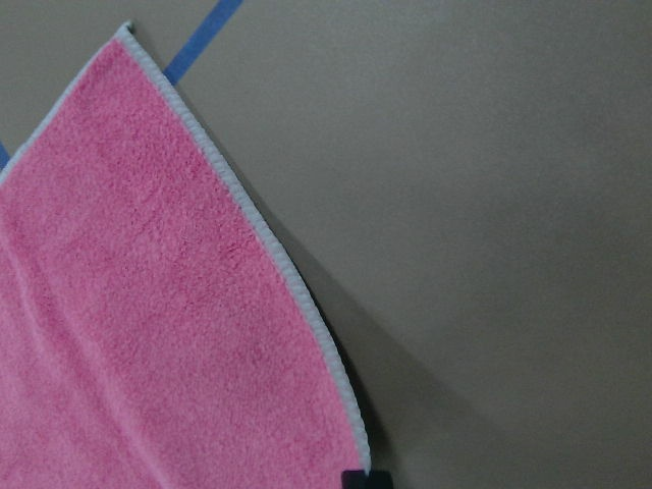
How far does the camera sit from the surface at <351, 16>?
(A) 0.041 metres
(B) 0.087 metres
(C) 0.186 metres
C
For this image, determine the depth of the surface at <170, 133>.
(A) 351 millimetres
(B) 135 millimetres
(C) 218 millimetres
C
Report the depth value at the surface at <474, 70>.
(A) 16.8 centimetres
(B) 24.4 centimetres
A
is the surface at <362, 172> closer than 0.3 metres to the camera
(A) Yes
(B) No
A
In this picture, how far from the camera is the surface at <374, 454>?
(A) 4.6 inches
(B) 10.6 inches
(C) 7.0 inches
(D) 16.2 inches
C
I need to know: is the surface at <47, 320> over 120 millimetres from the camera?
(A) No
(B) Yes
B
